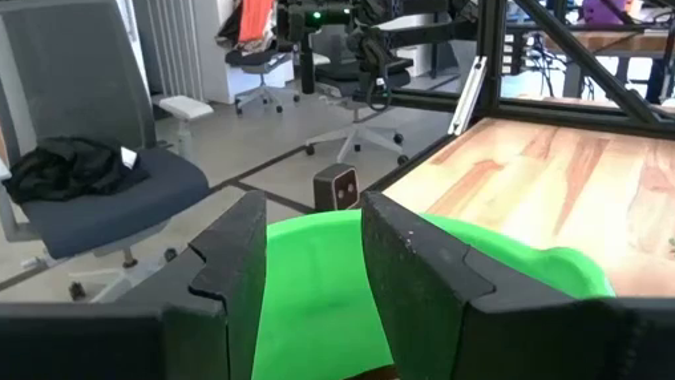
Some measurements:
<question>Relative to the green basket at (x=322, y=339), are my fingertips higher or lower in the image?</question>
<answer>higher</answer>
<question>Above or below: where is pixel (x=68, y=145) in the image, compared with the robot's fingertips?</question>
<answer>above</answer>
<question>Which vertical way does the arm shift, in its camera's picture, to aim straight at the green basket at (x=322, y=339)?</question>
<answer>down</answer>
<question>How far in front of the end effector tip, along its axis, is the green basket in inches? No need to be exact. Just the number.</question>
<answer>3</answer>
